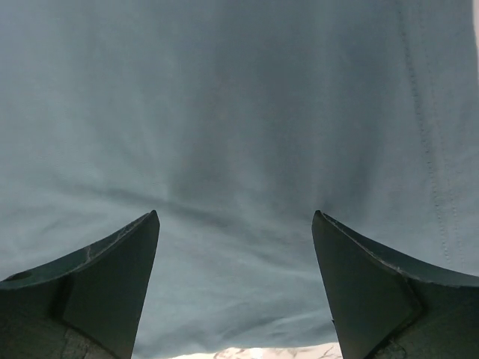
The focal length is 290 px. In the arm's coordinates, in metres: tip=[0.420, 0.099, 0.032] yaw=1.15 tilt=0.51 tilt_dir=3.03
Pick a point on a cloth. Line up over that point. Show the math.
Cloth: pixel (233, 117)
Going straight down, the gripper lands at: (238, 208)
Error right in the image ≈ -0.001 m
Error up in the image ≈ 0.050 m
Image right, in the arm's axes = (cos(yaw), sin(yaw)) = (cos(1.15), sin(1.15)) = (0.408, 0.913)
Image up, in the arm's axes = (-sin(yaw), cos(yaw)) = (-0.913, 0.408)
Move = error right × image right + error up × image up = -0.001 × (0.408, 0.913) + 0.050 × (-0.913, 0.408) = (-0.046, 0.019) m
Target = tip + move = (0.420, 0.099) + (-0.046, 0.019) = (0.374, 0.118) m
Distance to move = √((-0.046)² + 0.019²) = 0.050 m
Already lined up (within 0.02 m)? 0.050 ≥ 0.02, so no
